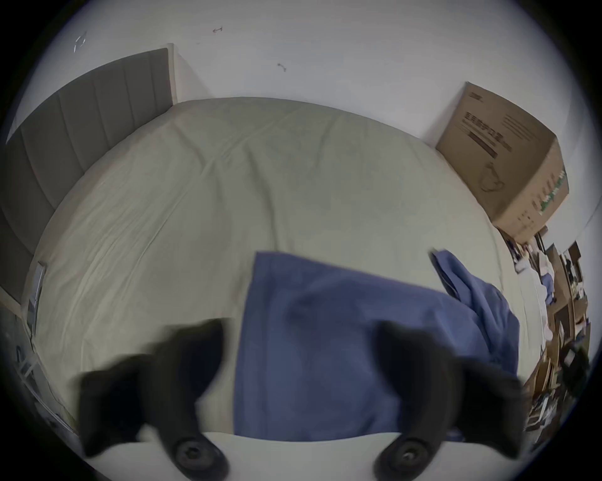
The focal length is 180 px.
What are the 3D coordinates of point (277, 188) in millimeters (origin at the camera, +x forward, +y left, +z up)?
(274, 38, 84)

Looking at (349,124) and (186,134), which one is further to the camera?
(349,124)

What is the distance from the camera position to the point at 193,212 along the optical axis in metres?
0.222

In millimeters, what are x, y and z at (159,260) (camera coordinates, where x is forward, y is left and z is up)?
(173, 175, -24)

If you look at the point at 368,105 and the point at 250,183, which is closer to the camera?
the point at 250,183

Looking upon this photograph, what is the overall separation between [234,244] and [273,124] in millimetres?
414

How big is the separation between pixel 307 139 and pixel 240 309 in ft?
1.339

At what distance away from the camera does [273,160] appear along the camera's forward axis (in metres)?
0.322

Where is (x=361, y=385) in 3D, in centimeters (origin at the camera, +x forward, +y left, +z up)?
(13.2, -5.9, -14.3)

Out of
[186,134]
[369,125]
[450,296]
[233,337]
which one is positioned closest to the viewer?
[233,337]

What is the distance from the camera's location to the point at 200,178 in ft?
0.864

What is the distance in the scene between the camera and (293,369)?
0.136 m

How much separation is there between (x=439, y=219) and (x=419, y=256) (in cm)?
15.5

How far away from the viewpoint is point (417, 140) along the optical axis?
695 mm

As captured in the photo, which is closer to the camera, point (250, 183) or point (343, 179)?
point (250, 183)

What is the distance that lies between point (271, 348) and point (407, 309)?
16.6 cm

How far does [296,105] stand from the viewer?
61.5 cm

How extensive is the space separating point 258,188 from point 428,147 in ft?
3.047

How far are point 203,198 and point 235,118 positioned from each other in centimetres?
38.2

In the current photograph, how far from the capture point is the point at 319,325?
0.164 m

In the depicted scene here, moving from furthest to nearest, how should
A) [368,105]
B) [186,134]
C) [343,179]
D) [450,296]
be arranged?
1. [368,105]
2. [186,134]
3. [343,179]
4. [450,296]

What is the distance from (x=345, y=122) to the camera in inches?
21.96

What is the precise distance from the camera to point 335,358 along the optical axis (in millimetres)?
147
